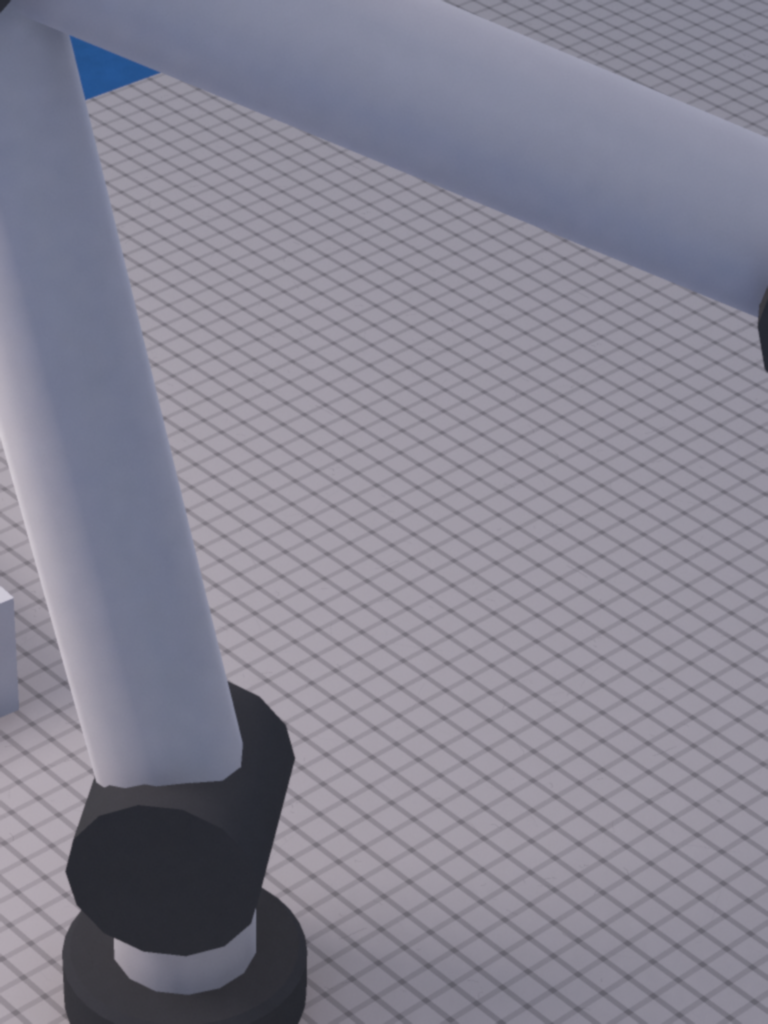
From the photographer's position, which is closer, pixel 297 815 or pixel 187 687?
pixel 187 687

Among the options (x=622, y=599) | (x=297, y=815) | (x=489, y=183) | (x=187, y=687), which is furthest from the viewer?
(x=622, y=599)

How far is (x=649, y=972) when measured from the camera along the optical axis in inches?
61.31

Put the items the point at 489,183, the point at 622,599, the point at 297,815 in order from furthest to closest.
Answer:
the point at 622,599 > the point at 297,815 > the point at 489,183

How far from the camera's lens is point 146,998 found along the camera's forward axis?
148.3cm

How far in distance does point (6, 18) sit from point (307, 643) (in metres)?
0.620

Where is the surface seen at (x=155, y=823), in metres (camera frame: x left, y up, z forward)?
(0.102, -0.139, 1.409)

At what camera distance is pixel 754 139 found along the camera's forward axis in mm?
1252

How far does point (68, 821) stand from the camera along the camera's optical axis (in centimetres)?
164.0

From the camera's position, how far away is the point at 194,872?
4.665 feet

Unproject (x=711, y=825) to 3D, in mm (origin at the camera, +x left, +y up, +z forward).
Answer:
(-171, -163, 1650)

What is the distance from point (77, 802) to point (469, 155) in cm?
55.0

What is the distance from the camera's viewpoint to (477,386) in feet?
6.548

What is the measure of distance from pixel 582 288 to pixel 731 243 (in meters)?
0.861

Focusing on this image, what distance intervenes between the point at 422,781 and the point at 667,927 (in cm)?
16.4

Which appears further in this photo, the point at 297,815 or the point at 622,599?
the point at 622,599

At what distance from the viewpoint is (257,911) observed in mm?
1535

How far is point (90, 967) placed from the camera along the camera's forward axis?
4.919ft

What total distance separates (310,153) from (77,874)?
3.007 ft

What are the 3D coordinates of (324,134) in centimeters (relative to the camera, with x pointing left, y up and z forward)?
(2.3, 14.7, 123.7)

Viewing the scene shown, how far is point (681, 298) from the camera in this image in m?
2.092

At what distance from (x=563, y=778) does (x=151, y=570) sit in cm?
39.1
